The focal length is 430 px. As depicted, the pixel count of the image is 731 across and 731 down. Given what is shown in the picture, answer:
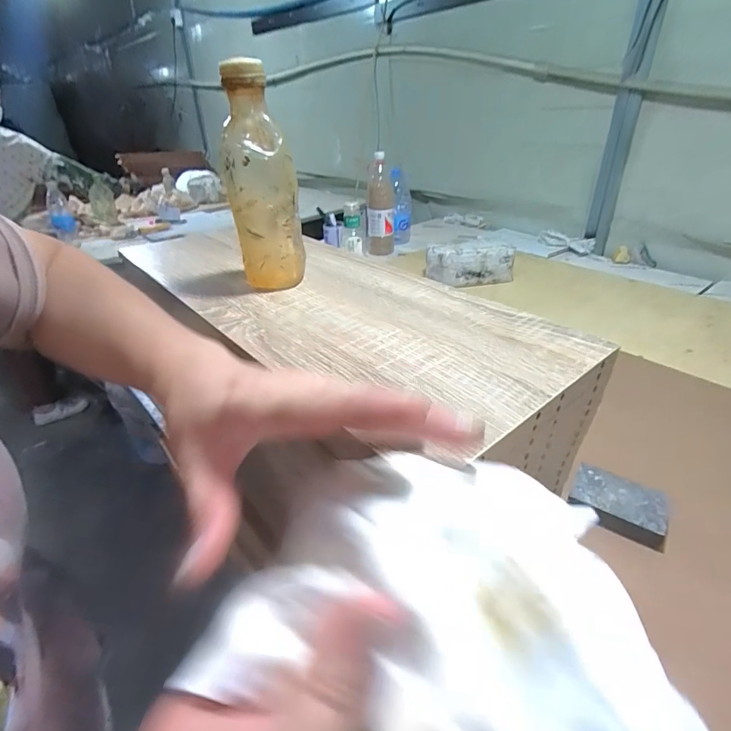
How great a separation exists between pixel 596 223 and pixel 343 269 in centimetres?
123.2

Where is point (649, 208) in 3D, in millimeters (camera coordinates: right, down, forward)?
(837, -463, 1266)

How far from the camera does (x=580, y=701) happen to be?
0.15 meters

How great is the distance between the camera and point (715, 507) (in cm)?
50.8

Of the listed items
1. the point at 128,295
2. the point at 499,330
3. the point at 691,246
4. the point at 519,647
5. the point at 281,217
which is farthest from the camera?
the point at 691,246

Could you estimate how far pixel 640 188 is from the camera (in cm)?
125.7

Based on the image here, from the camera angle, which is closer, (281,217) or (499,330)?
(499,330)

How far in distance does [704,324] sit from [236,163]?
1.03m

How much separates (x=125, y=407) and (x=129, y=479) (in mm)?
514

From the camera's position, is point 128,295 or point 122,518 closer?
point 128,295

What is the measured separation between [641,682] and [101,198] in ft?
8.03

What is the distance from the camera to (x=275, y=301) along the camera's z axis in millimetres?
456

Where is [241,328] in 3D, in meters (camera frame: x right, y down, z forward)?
(-0.116, -0.035, 0.401)

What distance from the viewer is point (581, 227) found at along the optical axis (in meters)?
1.47

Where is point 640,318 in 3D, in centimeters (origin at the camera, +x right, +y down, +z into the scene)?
(62.1, -10.7, 97.0)

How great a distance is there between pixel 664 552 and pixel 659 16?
51.46 inches

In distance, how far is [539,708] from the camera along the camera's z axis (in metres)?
0.15

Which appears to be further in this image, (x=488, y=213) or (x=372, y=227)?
(x=488, y=213)

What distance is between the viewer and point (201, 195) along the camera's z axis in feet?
7.68

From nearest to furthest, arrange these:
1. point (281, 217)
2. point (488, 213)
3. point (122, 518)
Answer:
point (281, 217) < point (488, 213) < point (122, 518)

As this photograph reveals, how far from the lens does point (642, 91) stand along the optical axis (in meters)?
1.15

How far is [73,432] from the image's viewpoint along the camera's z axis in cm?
234.4

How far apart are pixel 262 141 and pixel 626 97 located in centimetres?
125.0
